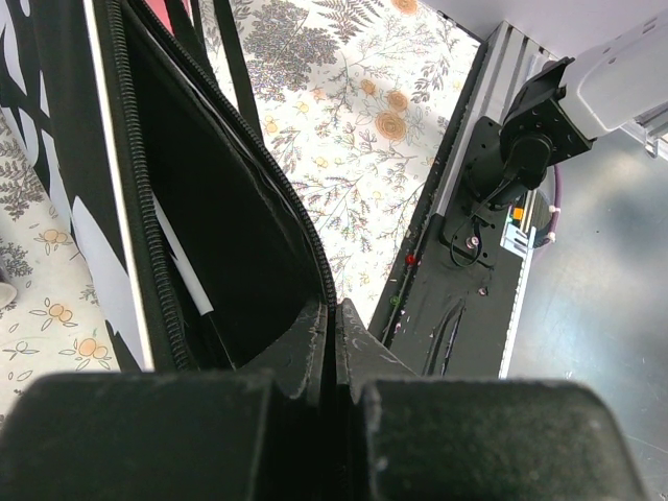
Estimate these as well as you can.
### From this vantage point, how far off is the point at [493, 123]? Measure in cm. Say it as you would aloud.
Fifty-two centimetres

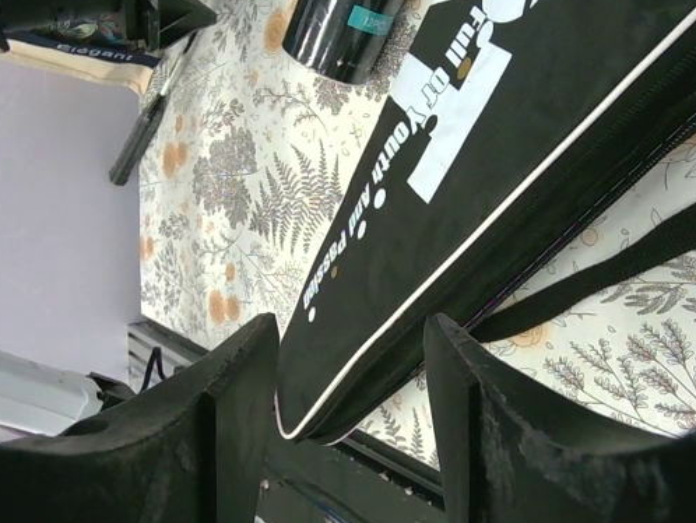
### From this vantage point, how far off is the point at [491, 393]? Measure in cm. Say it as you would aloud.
Nine centimetres

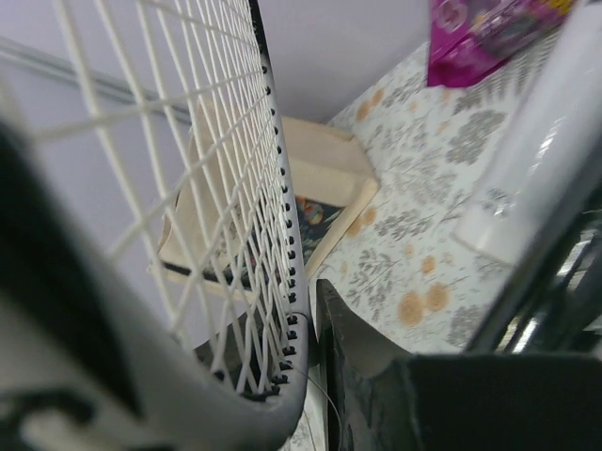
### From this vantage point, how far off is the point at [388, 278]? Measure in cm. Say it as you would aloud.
Forty-seven centimetres

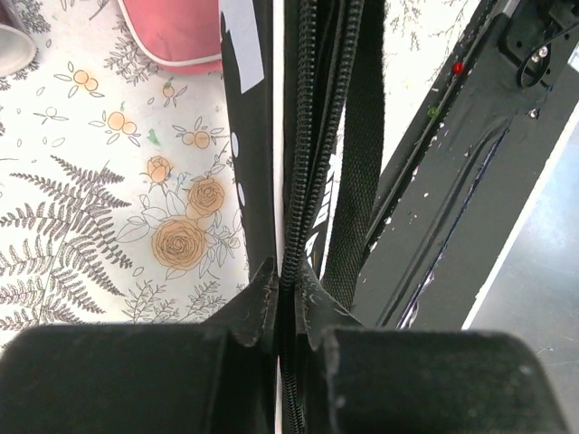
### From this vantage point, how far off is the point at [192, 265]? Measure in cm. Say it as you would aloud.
Twenty-seven centimetres

